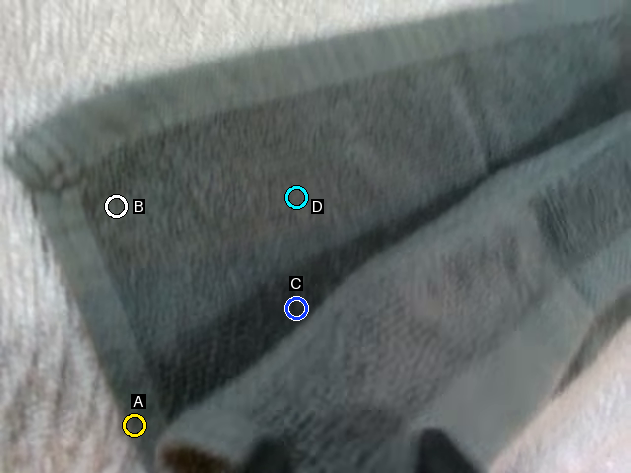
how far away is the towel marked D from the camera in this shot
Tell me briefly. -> 153 mm from the camera.
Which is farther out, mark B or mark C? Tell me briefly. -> That would be mark C.
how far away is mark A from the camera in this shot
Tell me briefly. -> Around 117 mm.
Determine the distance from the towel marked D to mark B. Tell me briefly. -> They're about 63 mm apart.
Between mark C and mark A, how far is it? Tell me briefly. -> 43 mm
